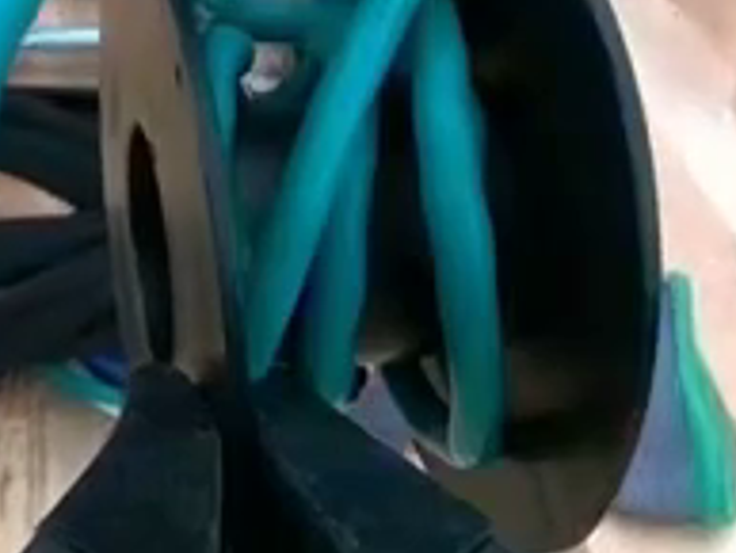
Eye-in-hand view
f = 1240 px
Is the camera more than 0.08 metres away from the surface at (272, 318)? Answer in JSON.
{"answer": true}
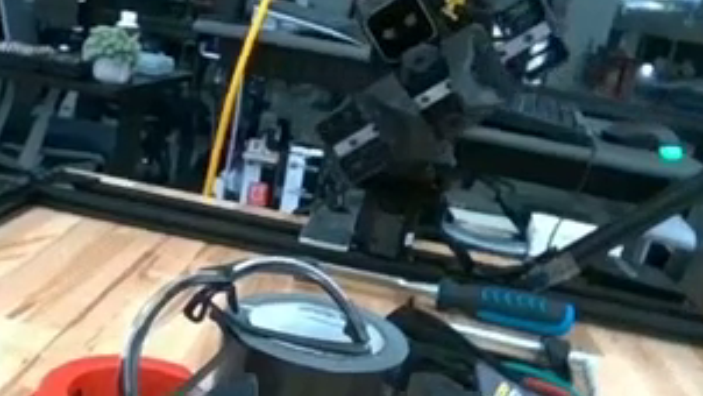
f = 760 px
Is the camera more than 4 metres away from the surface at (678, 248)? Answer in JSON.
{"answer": false}
